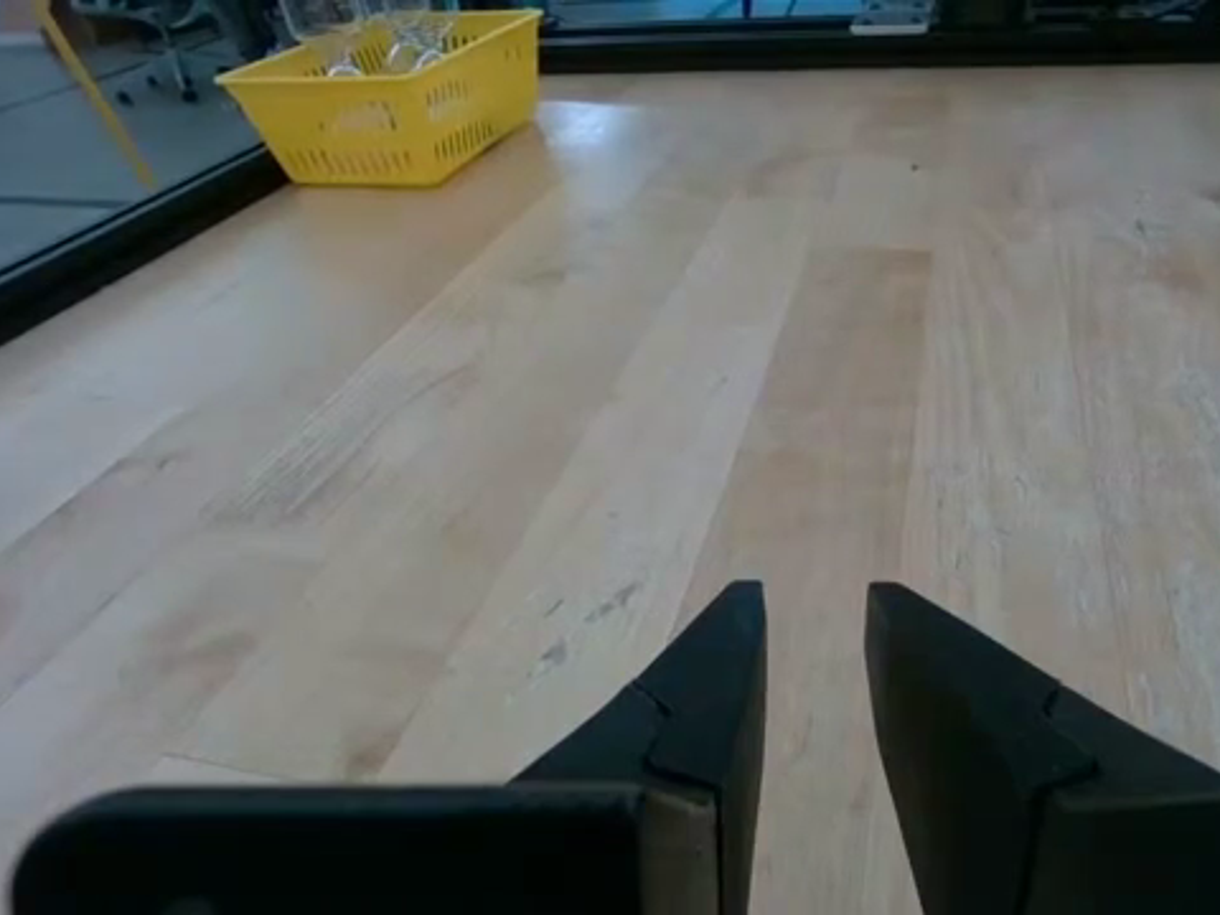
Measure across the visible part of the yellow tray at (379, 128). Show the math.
Real size ≈ 15.6 cm
Edge pixels: (253, 124), (538, 86)
Size in the image = sqrt((538 - 253)^2 + (124 - 86)^2) = 288 px
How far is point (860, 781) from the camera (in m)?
0.15
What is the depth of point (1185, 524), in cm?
19.6
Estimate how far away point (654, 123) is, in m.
0.48
